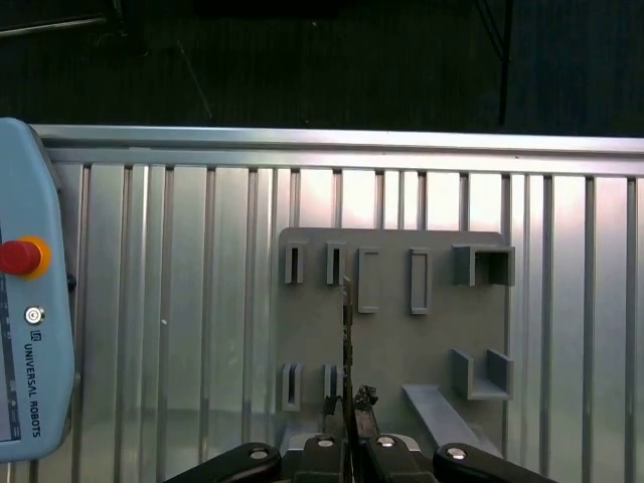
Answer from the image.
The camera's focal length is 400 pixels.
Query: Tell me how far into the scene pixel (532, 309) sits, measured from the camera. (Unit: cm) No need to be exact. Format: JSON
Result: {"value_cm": 37}
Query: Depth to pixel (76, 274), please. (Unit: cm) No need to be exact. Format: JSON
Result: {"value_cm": 37}
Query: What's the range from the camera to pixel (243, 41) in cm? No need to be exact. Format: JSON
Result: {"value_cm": 119}
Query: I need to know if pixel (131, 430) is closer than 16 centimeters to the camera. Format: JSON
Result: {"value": false}
